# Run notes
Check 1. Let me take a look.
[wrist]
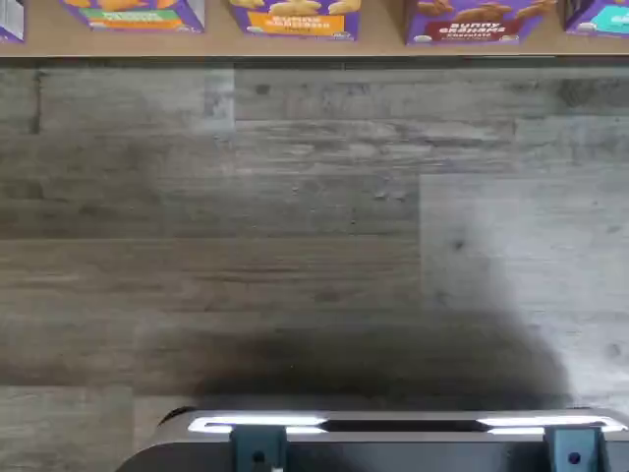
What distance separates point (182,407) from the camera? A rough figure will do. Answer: ~796 millimetres.
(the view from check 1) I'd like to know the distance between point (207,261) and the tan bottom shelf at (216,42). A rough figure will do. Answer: ~279 millimetres.
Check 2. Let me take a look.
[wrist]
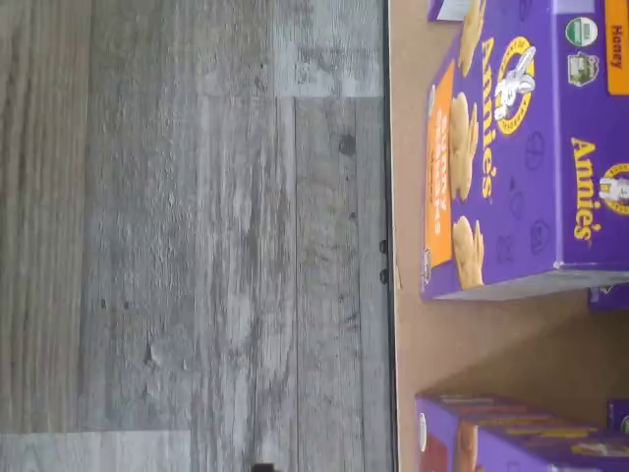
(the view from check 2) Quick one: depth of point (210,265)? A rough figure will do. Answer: ~438 millimetres.
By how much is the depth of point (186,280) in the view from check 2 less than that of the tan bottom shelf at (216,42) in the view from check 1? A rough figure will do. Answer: 291 millimetres.
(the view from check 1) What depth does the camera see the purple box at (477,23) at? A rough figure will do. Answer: ~645 millimetres.
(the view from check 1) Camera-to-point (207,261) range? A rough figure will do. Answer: ~799 millimetres.
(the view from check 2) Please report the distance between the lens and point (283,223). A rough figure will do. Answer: ~443 millimetres.
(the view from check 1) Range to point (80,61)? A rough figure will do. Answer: ~801 millimetres.
